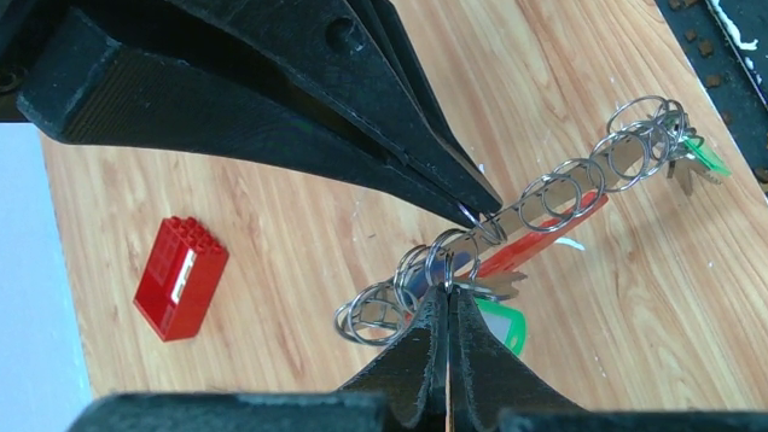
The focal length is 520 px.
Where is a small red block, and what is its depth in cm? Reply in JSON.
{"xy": [173, 313], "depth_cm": 47.7}
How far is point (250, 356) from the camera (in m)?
0.466
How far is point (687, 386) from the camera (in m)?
0.282
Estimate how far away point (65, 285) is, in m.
0.644
